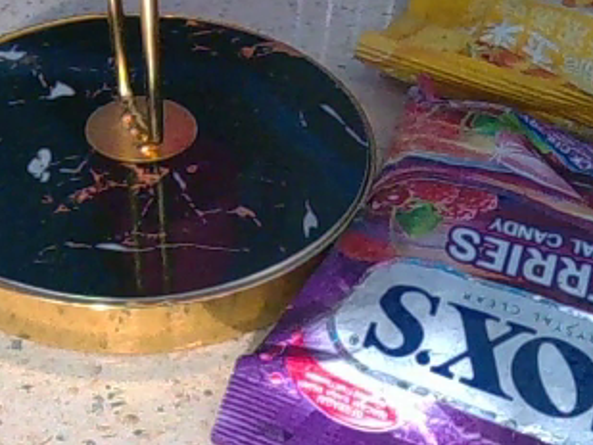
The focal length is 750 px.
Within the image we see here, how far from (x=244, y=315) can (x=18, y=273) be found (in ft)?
0.200

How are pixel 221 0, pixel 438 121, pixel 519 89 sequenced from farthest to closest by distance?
pixel 221 0 → pixel 519 89 → pixel 438 121

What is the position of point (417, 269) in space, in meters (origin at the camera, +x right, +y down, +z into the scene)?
(0.031, 0.012, 0.193)

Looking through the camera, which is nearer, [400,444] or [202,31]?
[400,444]

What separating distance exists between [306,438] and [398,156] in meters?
0.093

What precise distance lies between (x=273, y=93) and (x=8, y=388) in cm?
13.5

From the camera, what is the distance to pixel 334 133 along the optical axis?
254 millimetres

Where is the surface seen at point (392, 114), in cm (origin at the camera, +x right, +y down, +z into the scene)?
(3.9, -4.3, 30.4)

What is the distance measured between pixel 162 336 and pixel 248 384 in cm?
3.1

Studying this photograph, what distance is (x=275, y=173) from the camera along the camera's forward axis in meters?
0.236

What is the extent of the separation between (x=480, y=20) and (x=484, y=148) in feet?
0.383

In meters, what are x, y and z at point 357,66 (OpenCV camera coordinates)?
(0.026, -0.067, 0.328)

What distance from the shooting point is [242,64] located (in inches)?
11.07

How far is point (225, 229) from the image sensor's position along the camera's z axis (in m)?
0.215

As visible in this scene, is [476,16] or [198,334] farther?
[476,16]

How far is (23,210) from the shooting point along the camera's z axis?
0.214 m

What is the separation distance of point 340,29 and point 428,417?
220 millimetres

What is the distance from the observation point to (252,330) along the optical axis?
8.42 inches

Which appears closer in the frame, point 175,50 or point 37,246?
point 37,246

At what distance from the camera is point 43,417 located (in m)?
0.189

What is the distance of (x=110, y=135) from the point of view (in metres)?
0.242

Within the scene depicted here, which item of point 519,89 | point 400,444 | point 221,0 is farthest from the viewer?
point 221,0

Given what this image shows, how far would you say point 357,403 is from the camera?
7.02 inches
